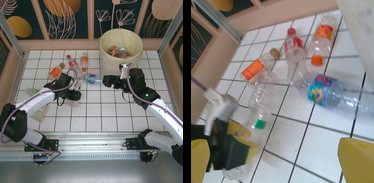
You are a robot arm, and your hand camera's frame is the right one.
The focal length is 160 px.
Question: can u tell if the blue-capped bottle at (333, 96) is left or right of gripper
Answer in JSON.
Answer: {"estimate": "right"}

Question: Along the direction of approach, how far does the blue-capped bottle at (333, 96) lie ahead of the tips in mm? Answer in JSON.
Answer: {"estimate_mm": 211}

